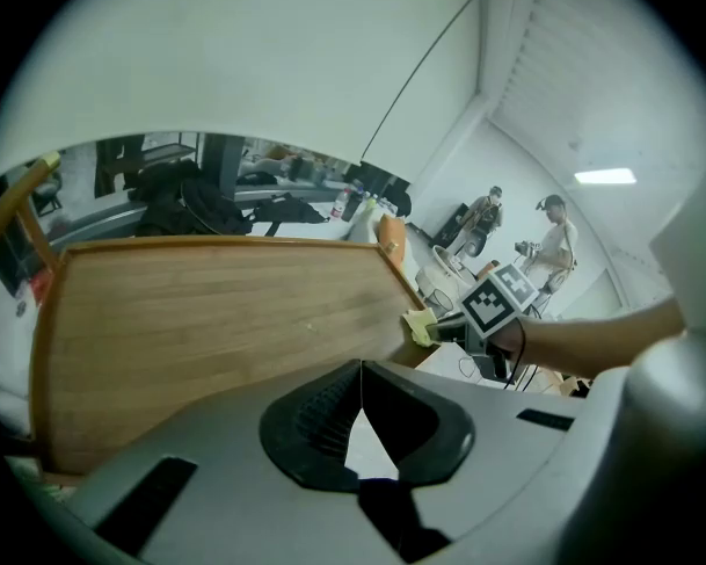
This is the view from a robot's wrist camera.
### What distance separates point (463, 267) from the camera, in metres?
Estimated at 1.718 m.

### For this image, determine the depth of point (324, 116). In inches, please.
23.0 in.

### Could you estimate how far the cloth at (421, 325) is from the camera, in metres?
0.330 m, roughly.

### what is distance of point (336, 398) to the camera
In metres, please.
About 0.082 m from the camera.

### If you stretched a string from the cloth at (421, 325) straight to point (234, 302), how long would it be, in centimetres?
Best guess: 32.1 cm.

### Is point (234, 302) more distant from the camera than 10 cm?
yes

